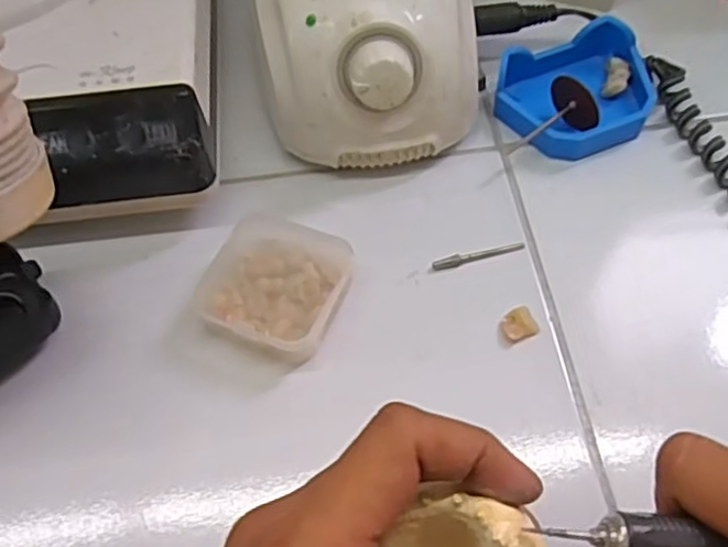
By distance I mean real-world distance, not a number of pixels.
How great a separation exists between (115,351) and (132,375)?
1.4cm

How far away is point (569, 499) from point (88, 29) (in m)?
0.281

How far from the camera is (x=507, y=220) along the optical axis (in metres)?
0.333

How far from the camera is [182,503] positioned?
0.276 metres

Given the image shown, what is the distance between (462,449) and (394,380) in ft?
0.304

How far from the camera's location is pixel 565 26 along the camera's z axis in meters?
0.368

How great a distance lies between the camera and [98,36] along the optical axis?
308 mm

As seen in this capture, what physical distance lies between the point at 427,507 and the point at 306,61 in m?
0.195

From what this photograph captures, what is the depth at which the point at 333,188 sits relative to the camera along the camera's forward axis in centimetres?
34.3

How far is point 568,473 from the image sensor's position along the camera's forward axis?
0.901 feet

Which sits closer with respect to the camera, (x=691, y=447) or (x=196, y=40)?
(x=691, y=447)

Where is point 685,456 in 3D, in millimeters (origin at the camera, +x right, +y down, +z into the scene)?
(97, 55, 213)

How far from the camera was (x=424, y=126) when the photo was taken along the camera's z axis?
0.326 metres

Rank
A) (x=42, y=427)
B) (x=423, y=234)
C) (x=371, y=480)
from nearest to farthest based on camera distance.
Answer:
1. (x=371, y=480)
2. (x=42, y=427)
3. (x=423, y=234)

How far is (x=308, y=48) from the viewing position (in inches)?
12.11

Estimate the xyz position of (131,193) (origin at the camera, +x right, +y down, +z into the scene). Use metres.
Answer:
(-0.099, -0.034, 0.302)

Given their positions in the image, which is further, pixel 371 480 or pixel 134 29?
pixel 134 29

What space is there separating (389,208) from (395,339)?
0.219 feet

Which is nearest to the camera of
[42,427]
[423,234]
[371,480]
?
[371,480]

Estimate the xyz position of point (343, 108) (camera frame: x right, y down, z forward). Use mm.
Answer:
(-9, -75, 317)

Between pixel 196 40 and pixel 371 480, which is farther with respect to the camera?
pixel 196 40

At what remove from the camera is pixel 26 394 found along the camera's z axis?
0.301m

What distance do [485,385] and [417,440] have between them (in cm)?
10.0
